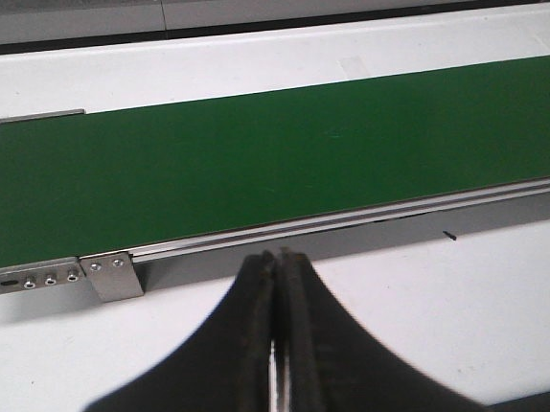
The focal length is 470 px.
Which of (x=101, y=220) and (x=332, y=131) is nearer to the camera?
(x=101, y=220)

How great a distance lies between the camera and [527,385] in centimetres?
36.5

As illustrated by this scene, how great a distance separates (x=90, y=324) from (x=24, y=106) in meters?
0.281

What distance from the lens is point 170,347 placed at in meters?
0.373

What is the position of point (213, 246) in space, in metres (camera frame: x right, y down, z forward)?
(-0.047, 0.031, 0.363)

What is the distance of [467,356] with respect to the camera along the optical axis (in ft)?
1.232

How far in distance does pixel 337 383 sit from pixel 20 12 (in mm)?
611

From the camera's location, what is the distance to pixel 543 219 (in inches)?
17.79

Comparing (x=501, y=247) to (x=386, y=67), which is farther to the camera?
(x=386, y=67)

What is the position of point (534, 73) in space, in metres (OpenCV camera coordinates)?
(0.260, -0.133, 0.468)

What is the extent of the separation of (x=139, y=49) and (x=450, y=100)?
0.381m

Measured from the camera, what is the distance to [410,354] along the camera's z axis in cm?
37.6

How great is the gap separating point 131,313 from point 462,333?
0.266 metres

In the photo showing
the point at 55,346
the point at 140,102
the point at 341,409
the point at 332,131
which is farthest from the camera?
the point at 140,102

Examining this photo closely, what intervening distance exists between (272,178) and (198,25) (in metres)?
0.318

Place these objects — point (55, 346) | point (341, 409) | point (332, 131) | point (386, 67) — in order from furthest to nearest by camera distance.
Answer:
point (386, 67) > point (332, 131) > point (55, 346) > point (341, 409)

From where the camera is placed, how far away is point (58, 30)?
566mm

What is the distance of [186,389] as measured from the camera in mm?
66

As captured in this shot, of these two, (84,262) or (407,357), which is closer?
(84,262)

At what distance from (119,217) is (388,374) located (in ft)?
1.045

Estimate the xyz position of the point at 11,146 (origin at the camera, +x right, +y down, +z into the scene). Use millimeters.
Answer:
(-223, -51, 398)

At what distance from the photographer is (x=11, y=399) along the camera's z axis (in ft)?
1.144

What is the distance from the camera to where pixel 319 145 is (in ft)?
1.338
